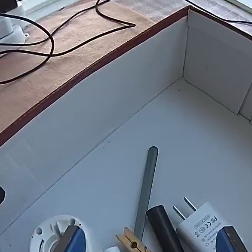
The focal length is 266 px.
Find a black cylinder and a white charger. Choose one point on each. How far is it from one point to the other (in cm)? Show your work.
Black cylinder: pixel (168, 231), depth ≈ 21.3 cm
White charger: pixel (202, 225), depth ≈ 20.7 cm
Difference in the image plane ≈ 2.8 cm
Depth difference = 21.3 - 20.7 = 0.6 cm
Distance = √(difference in the image plane² + depth difference²) = √(2.8² + 0.6²) = 2.9 cm
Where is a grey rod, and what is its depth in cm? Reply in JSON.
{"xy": [148, 183], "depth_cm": 24.6}
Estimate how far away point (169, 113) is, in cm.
28.8
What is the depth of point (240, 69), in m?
0.242
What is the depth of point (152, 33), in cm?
21.2
